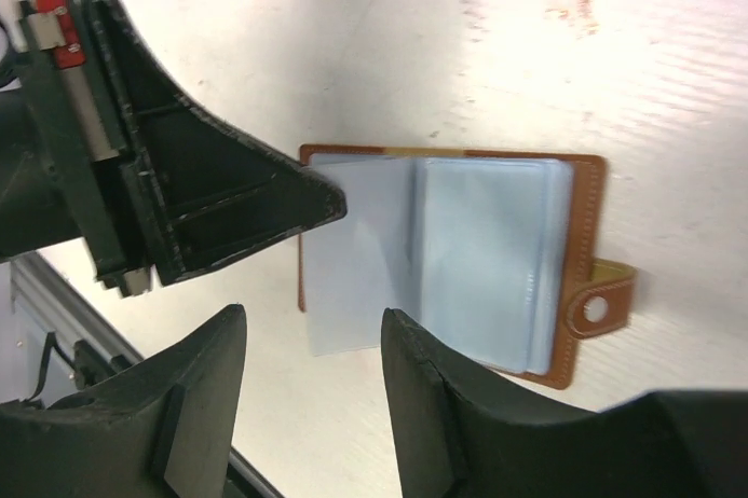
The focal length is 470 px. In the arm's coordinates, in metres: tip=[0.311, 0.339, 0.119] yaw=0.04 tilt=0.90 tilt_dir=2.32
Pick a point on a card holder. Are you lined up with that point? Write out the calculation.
Card holder: pixel (589, 291)
Going straight down, the gripper lands at: (443, 259)
Gap right in the image: about 0.064 m
Gap up in the image: about -0.002 m
Image right, in the arm's axes = (cos(yaw), sin(yaw)) = (cos(0.04), sin(0.04)) = (0.999, 0.040)
Image up, in the arm's axes = (-sin(yaw), cos(yaw)) = (-0.040, 0.999)
Move = gap right * image right + gap up * image up = 0.064 * (0.999, 0.040) + (-0.002) * (-0.040, 0.999) = (0.064, 0.001) m
Goal = tip + move = (0.311, 0.339) + (0.064, 0.001) = (0.375, 0.340) m
Distance to move = sqrt(0.064^2 + 0.001^2) = 0.064 m
Lined up (within 0.02 m)? 0.064 >= 0.02, so no
